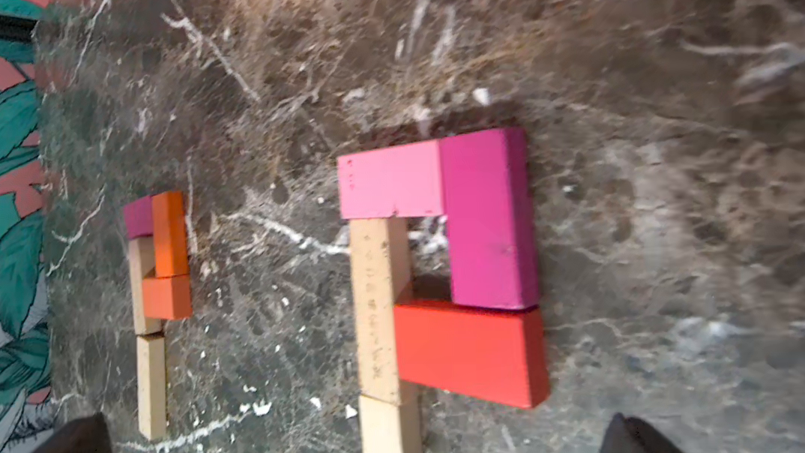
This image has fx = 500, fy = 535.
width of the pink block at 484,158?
About 3.2 centimeters
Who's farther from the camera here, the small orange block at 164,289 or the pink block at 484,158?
The small orange block
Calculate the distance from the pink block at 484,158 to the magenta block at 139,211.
About 33.7 centimeters
